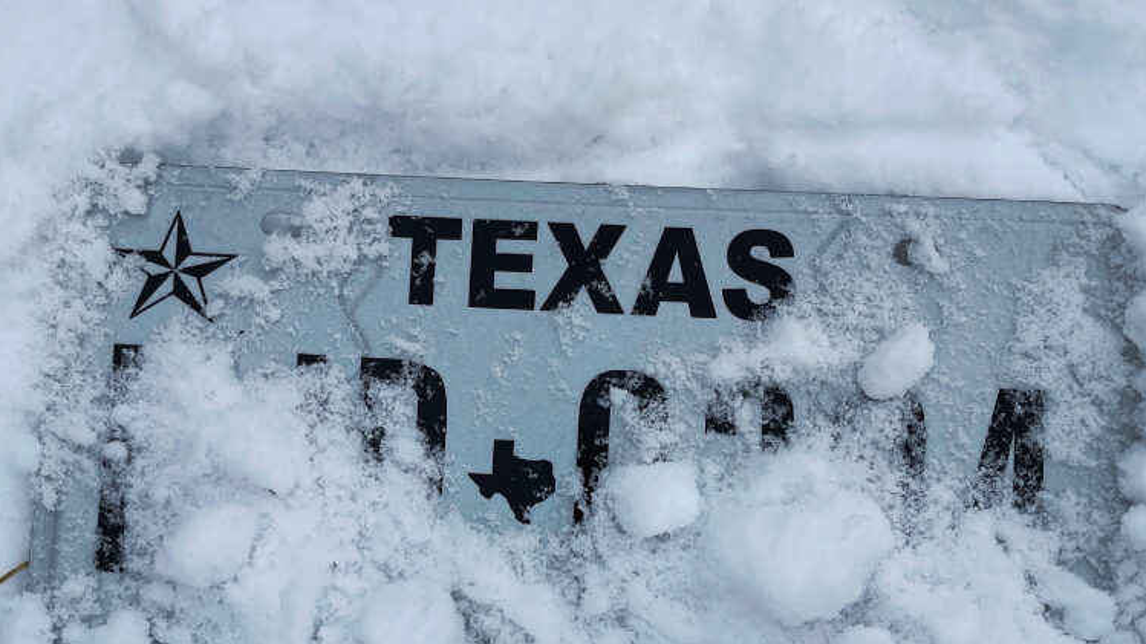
Find the true width of the icy snow chunk located at (x=802, y=543). Answer in cm.

Around 5.1 centimetres.

Measure the texas lettering for me, longest side. Answer in cm.

Around 12.0 centimetres.

Roughly how long would you say the black letter on plate located at (x=113, y=473) is? Answer in cm.

Around 6.8 centimetres.

Give me the depth of the license plate located at (x=635, y=334). Answer in cm.

Around 34.9 centimetres.

Planning a pinch grasp on the five-pointed star: how wide is it? Answer in cm.

Around 3.6 centimetres.

Could you tell me how long the license plate located at (x=635, y=334) is in the real world? Answer in cm.

Around 30.4 centimetres.

